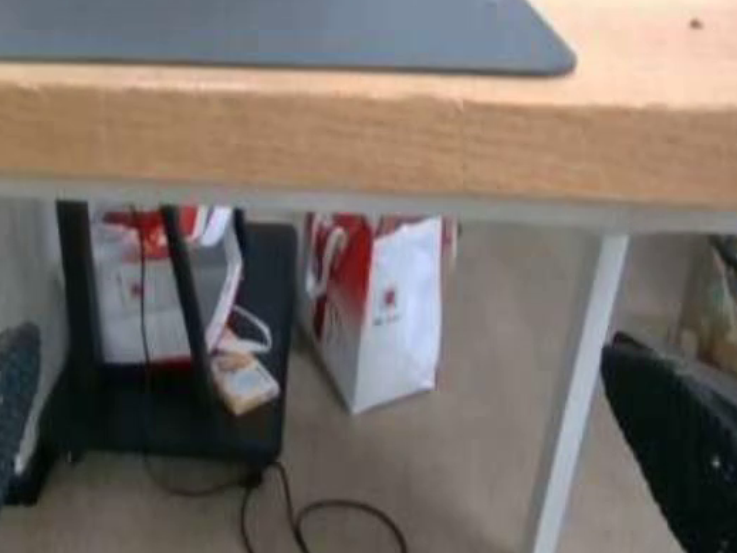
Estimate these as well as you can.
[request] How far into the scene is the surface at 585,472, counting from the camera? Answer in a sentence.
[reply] The scene depth at the surface at 585,472 is 4 feet.
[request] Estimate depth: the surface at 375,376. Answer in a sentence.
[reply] The camera sees the surface at 375,376 at a depth of 4 feet.
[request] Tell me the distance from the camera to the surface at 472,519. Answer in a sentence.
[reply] The surface at 472,519 appears at a camera distance of 4 feet.
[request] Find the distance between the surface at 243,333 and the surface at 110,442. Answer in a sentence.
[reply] The actual distance between the surface at 243,333 and the surface at 110,442 is close to 1 foot.
